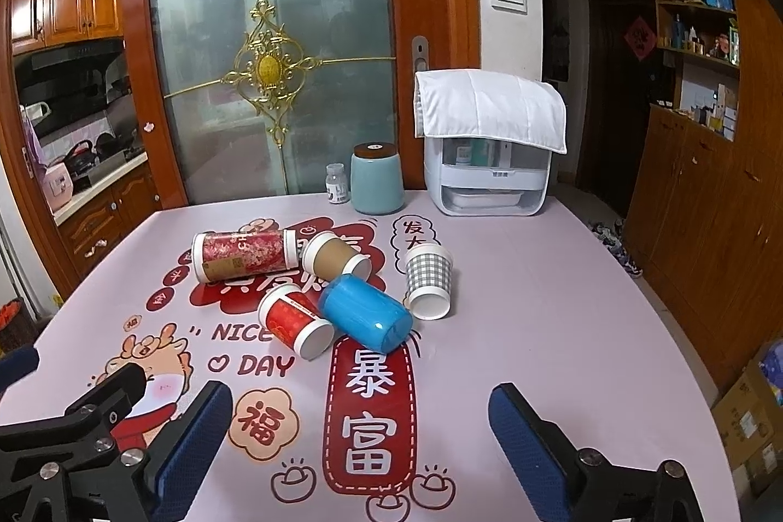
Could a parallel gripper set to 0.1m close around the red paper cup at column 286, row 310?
yep

